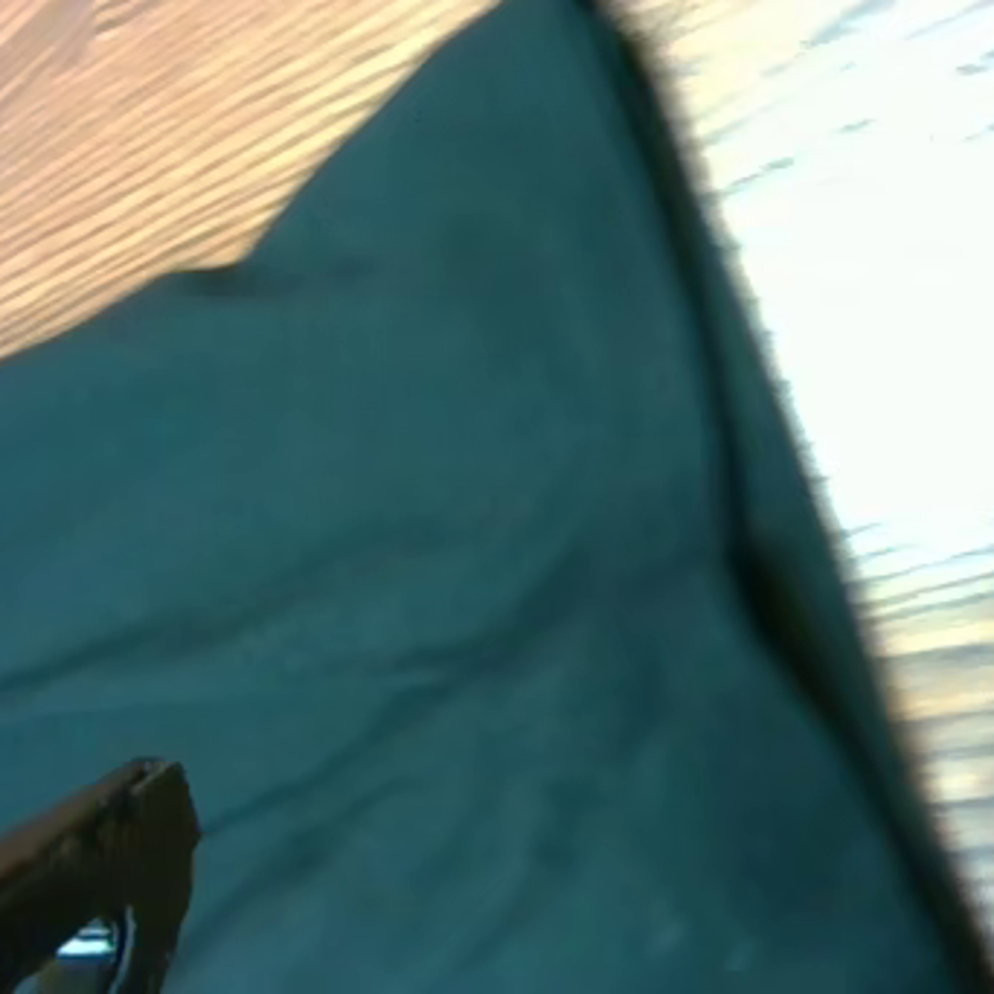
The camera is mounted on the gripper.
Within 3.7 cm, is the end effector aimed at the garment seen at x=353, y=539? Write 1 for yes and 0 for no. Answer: 0
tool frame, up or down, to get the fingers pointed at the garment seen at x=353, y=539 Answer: down
